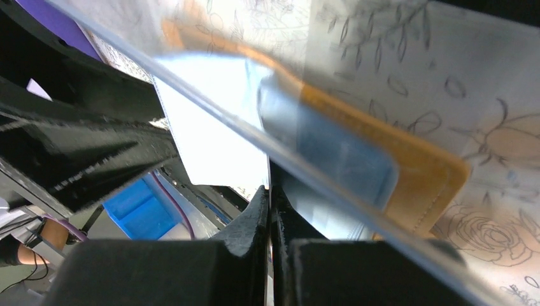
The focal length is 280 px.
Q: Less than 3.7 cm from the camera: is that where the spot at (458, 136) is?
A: no
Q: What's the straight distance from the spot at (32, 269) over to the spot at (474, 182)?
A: Somewhere around 101.4 cm.
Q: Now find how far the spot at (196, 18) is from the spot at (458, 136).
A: Around 12.5 cm.
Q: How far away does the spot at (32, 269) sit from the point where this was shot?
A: Looks like 73.9 cm.
